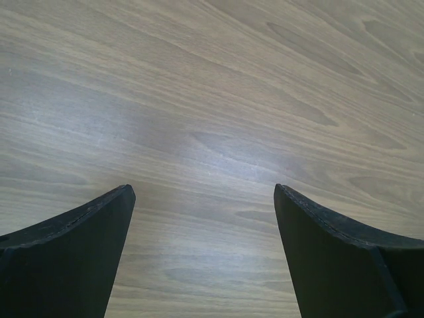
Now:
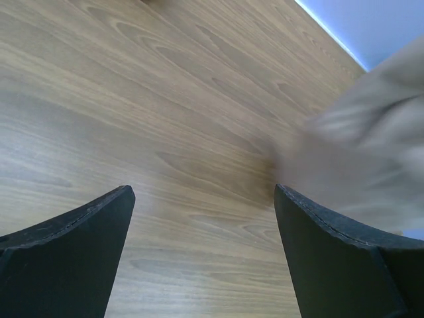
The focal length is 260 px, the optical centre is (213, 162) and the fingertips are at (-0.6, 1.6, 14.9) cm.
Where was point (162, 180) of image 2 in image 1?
[201, 169]
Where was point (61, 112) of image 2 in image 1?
[66, 90]
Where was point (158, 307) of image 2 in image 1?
out of view
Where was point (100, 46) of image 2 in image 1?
out of view
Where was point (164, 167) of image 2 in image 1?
[204, 152]
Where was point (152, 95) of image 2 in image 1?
[183, 55]
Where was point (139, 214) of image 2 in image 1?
[171, 213]
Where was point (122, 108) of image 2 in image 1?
[144, 77]
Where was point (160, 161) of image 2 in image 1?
[198, 144]
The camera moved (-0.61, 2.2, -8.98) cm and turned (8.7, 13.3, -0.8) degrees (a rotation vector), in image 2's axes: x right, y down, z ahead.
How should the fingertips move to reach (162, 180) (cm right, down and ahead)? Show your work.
Match in image 1: (201, 169)
Lens distortion: small
Without the rotation = (201, 169) rotated by (-8.7, -13.3, 0.8) degrees = (138, 210)
Disparity in y = 210 - 180 = 30 px
Pixels from centre = 210 - 162 = 48 px
Depth = (focal length * move down - pixels from centre * move ahead) / disparity = (260 * 2.2 - 48 * (-8.98)) / 30 = (572 - (-431.04)) / 30 = 1003.04 / 30 = 33.4 cm
Right of the camera = (x - centre x) * depth / focal length = (162 - 213) * 33.4 / 260 = -6.6 cm
Down from the camera = (y - centre y) * depth / focal length = (180 - 162) * 33.4 / 260 = 2.3 cm
From the fingertips = (right, down, depth) - fingertips = (-6.6, 2.3, 33.4) - (-0.6, 1.6, 14.9) = (-6.0, 0.7, 18.5) cm
Between the fingers? no
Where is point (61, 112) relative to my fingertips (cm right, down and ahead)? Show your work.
Match in image 1: (66, 90)
Lens distortion: small
Without the rotation = (66, 90) rotated by (-8.7, -13.3, 0.8) degrees = (-19, 119)
Disparity in x = -19 - 61 = -80 px
Pixels from centre = -19 - 213 = -232 px
Depth = (focal length * move right - pixels from centre * move ahead) / disparity = (260 * (-0.61) - (-232) * (-8.98)) / (-80) = (-158.6 - 2083.36) / (-80) = -2241.96 / (-80) = 28.0 cm
Right of the camera ≈ -16.6 cm
Down from the camera ≈ -5.4 cm
From the fingertips = (right, down, depth) - fingertips = (-16.6, -5.4, 28.0) - (-0.6, 1.6, 14.9) = (-16.0, -7.0, 13.1) cm
Between the fingers? no
